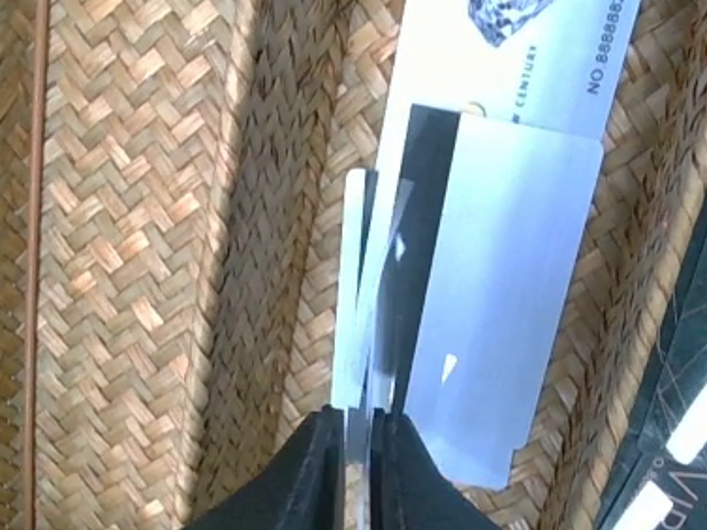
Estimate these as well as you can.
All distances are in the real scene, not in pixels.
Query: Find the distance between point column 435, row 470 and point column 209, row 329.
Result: About 0.067 metres
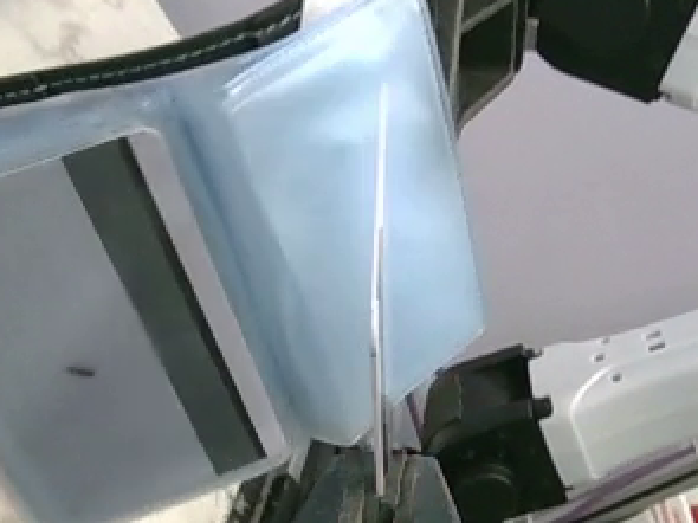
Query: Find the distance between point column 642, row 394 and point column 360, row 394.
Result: About 0.277 metres
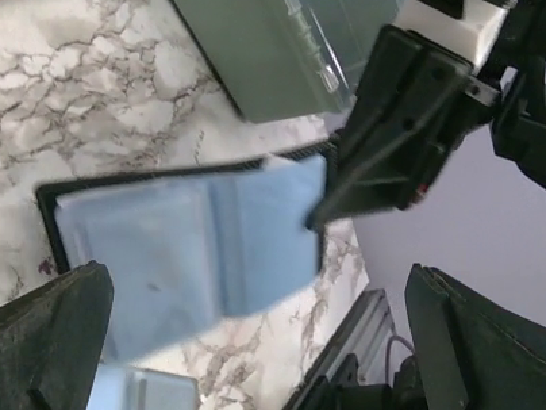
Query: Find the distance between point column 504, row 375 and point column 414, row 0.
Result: About 0.273 metres
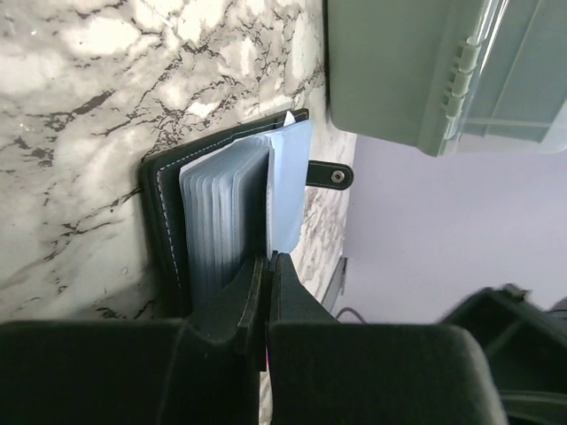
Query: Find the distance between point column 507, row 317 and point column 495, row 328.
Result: About 0.008 metres
